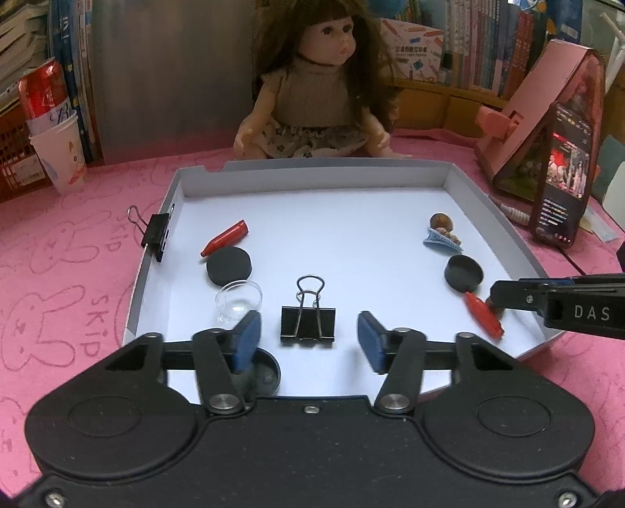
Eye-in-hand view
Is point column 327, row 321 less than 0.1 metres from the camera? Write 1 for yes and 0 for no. 0
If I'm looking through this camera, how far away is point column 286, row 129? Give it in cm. 33.8
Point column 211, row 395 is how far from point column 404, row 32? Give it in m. 0.479
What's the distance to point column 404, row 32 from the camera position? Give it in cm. 33.5
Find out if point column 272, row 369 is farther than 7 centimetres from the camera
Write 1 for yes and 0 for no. 1
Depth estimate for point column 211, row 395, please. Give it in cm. 6.1
